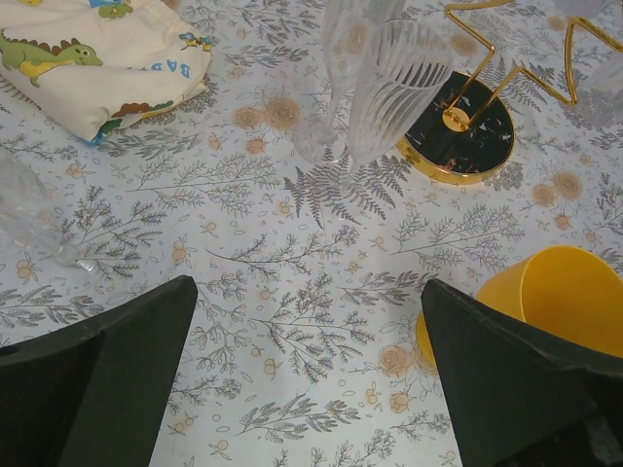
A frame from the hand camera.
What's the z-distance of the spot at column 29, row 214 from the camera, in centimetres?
Its depth is about 34.6 cm.

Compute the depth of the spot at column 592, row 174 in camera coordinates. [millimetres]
483 mm.

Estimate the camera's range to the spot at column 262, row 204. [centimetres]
Its depth is about 40.2 cm.

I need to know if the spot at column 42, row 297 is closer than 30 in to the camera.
Yep

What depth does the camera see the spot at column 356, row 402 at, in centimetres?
35.0 cm.

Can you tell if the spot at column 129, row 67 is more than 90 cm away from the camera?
Nope

